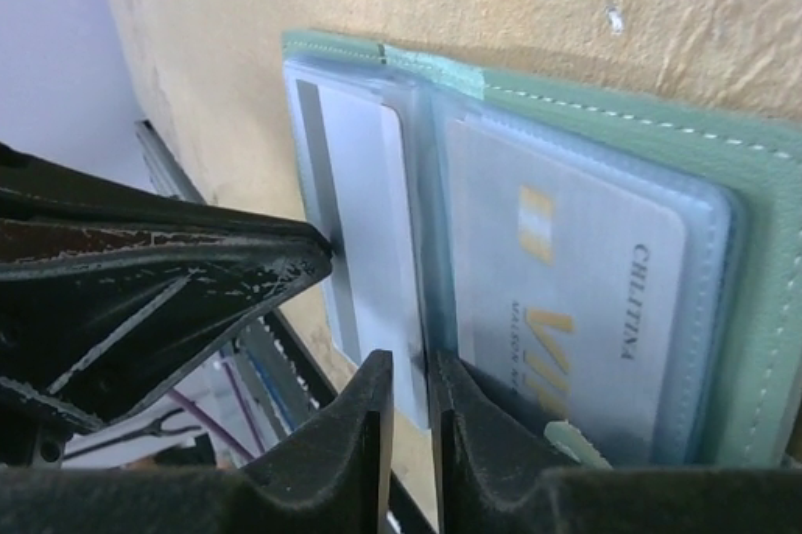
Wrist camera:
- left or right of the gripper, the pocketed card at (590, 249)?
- Right
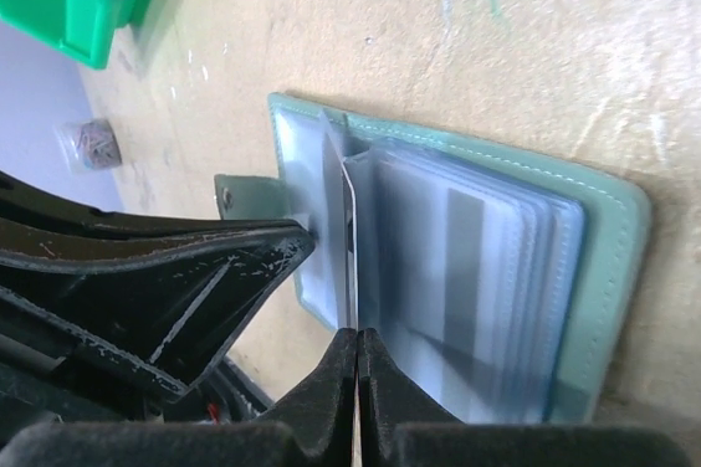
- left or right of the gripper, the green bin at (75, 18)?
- Left
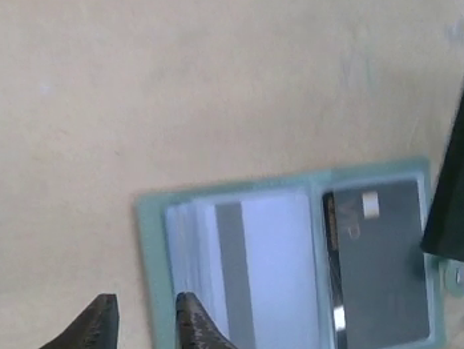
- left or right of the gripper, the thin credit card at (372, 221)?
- Right
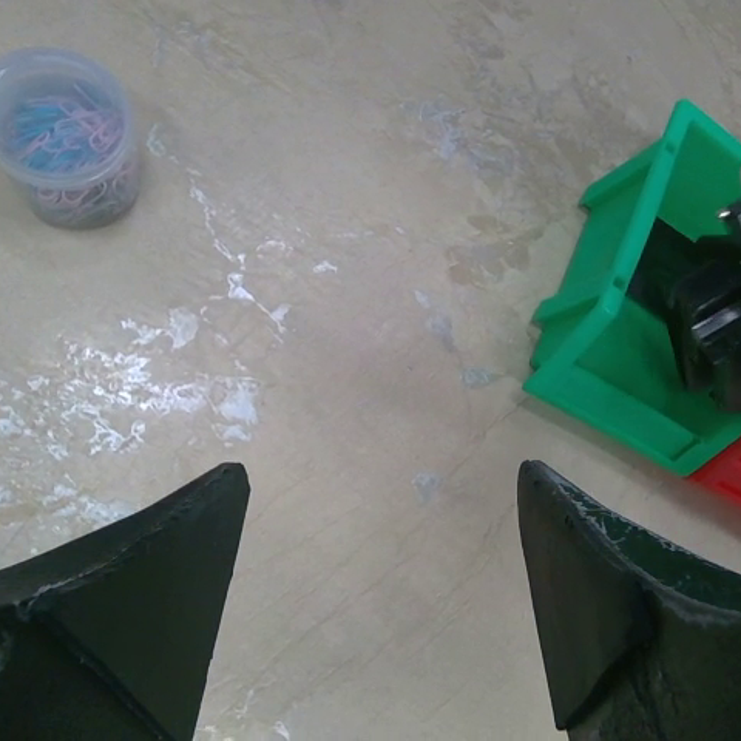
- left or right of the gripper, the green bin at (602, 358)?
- Right
